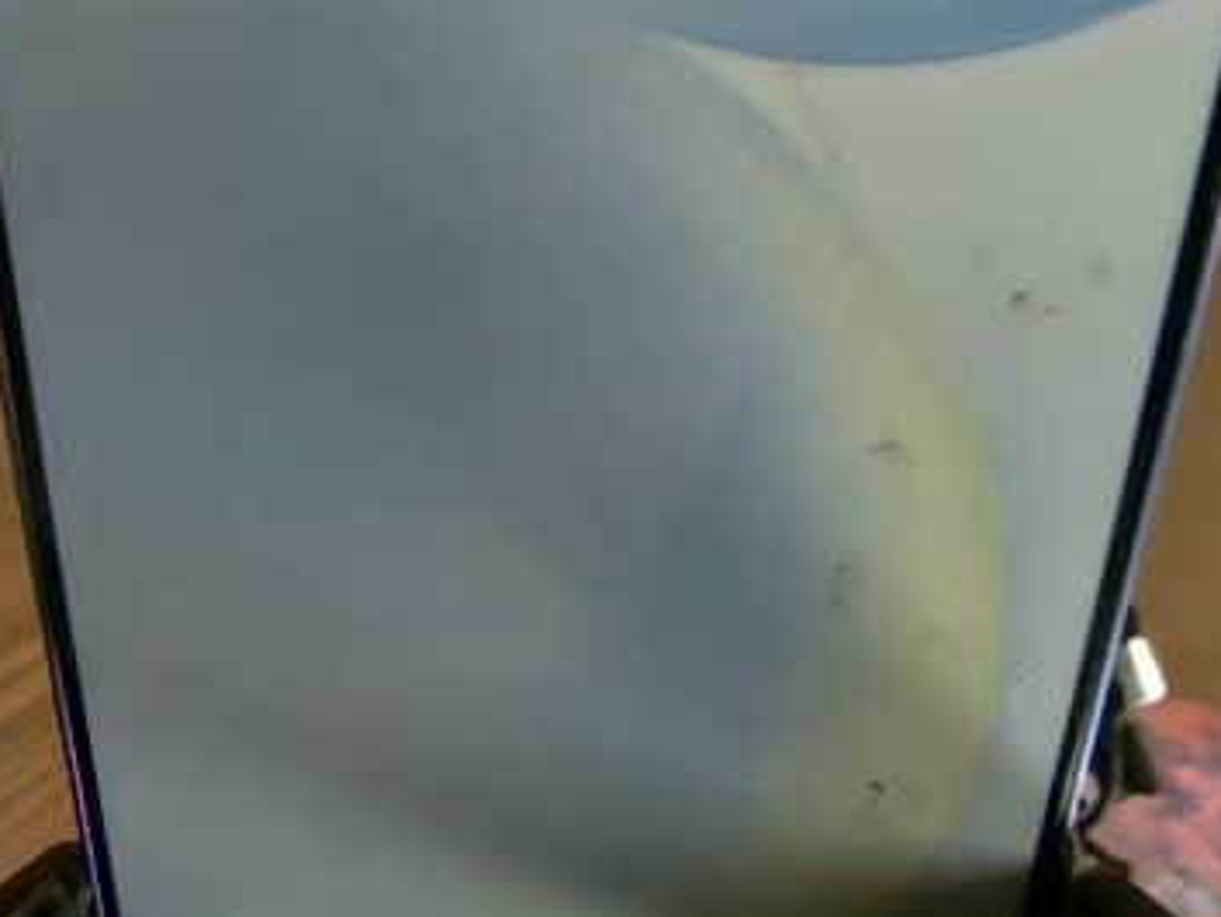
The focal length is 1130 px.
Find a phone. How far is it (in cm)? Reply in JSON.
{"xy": [600, 237], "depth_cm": 6.9}
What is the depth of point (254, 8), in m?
0.064
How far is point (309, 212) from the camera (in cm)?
6.9
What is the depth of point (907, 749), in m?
0.083
